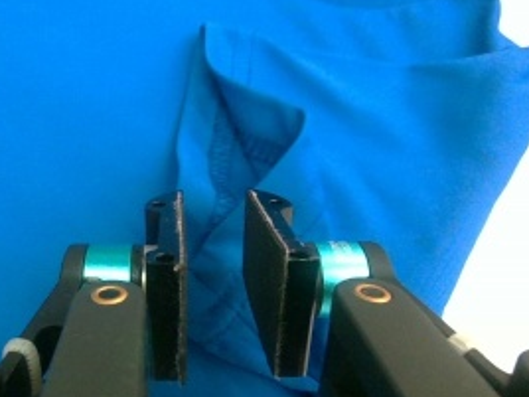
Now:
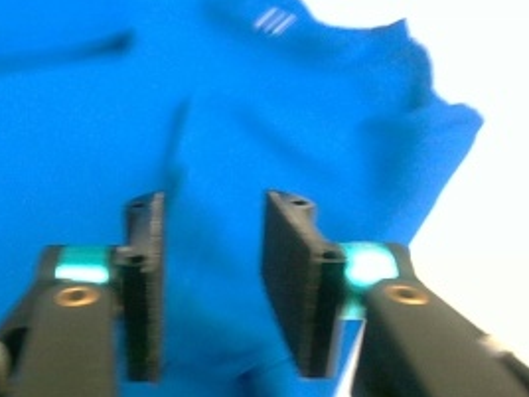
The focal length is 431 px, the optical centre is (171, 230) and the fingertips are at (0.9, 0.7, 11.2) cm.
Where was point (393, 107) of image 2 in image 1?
[452, 44]
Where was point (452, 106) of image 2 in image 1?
[527, 43]
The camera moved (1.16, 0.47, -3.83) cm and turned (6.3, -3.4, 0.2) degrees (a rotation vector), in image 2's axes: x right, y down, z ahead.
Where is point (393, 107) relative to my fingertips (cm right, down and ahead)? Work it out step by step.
Match in image 1: (452, 44)
Lens distortion: small
Without the rotation = (452, 44) rotated by (-6.3, 3.4, -0.2) degrees = (477, 91)
Parallax in x = 477 − 393 = 84 px
Pixels from centre = 477 − 171 = 306 px
Depth = (focal length × move right − pixels from centre × move ahead) ÷ parallax = (431 × 1.16 − 306 × (-3.83)) ÷ 84 = (499.96 − (-1171.98)) ÷ 84 = 1671.94 ÷ 84 = 19.9 cm
Right of the camera ≈ 10.4 cm
Down from the camera ≈ -5.7 cm
From the fingertips = (right, down, depth) − fingertips = (10.4, -5.7, 19.9) − (0.9, 0.7, 11.2) = (9.5, -6.4, 8.7) cm
Between the fingers? no
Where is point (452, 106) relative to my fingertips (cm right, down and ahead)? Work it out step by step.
Match in image 1: (527, 43)
Lens distortion: small
Without the rotation = (527, 43) rotated by (-6.3, 3.4, -0.2) degrees = (555, 88)
Parallax in x = 555 − 452 = 103 px
Pixels from centre = 555 − 171 = 384 px
Depth = (focal length × move right − pixels from centre × move ahead) ÷ parallax = (431 × 1.16 − 384 × (-3.83)) ÷ 103 = (499.96 − (-1470.72)) ÷ 103 = 1970.68 ÷ 103 = 19.1 cm
Right of the camera = (x − centre x) × depth ÷ focal length = (452 − 171) × 19.1 ÷ 431 = 12.5 cm
Down from the camera = (y − centre y) × depth ÷ focal length = (106 − 230) × 19.1 ÷ 431 = -5.5 cm
From the fingertips = (right, down, depth) − fingertips = (12.5, -5.5, 19.1) − (0.9, 0.7, 11.2) = (11.6, -6.2, 7.9) cm
Between the fingers? no
